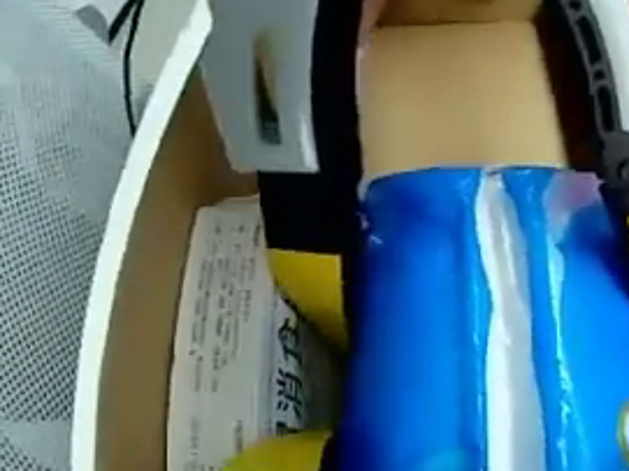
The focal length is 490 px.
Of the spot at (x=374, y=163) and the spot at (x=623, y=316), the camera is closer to the spot at (x=623, y=316).
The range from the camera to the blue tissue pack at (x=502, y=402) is 0.088 metres.
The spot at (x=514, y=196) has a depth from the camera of 0.114 metres.
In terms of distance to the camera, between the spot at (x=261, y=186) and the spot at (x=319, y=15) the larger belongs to the spot at (x=261, y=186).
